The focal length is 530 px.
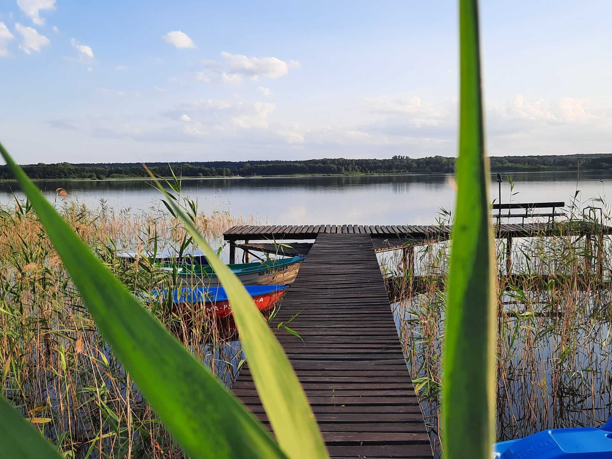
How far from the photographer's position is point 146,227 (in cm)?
1490

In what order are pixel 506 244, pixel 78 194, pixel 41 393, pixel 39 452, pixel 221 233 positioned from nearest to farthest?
pixel 39 452 → pixel 41 393 → pixel 506 244 → pixel 221 233 → pixel 78 194

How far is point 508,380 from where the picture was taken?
17.3 ft

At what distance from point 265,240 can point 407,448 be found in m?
9.48

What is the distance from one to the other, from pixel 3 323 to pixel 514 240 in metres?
9.78

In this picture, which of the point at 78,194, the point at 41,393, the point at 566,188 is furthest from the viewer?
the point at 566,188

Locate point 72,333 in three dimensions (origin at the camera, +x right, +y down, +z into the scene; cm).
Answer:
(-193, 87, 456)

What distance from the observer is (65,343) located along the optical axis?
4807 mm

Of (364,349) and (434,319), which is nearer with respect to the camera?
(364,349)

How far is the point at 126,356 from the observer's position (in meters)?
0.35

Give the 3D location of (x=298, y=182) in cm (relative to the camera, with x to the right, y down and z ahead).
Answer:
(-85, -545, 6226)

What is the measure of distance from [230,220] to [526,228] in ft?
27.4

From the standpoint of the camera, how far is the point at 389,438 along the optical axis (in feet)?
9.89

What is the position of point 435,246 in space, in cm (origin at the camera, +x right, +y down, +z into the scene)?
(242, 32, 982)

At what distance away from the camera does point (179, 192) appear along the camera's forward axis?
370 cm

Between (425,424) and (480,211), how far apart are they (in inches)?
152

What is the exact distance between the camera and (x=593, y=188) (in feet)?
103

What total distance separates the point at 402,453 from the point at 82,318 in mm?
2300

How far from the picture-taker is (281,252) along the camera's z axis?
12058 mm

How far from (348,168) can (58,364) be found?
5850 cm

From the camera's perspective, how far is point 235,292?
0.42m

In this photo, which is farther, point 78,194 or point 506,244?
point 78,194
